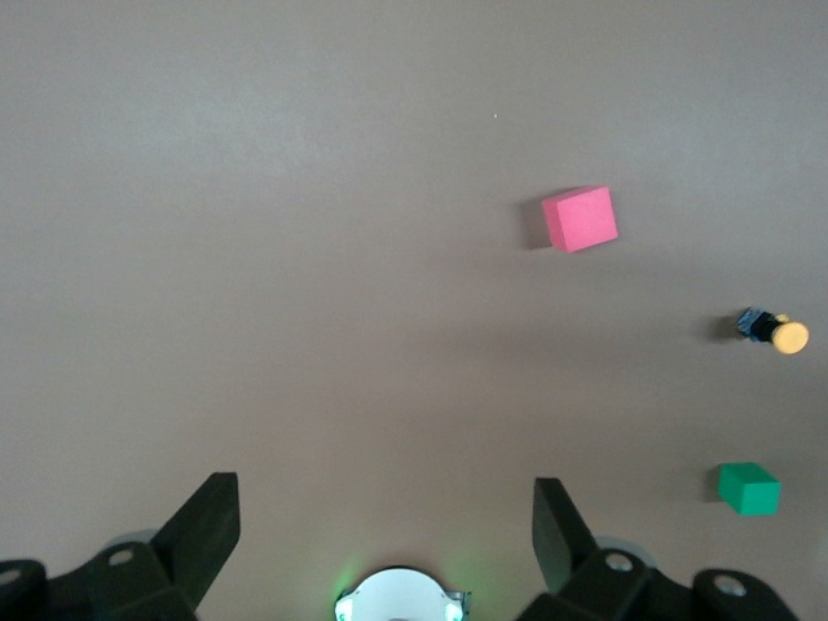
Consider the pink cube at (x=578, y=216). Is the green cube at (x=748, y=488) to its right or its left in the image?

right

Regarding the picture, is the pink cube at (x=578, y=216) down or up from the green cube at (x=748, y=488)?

up

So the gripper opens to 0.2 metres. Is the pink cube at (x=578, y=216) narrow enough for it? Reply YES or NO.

YES

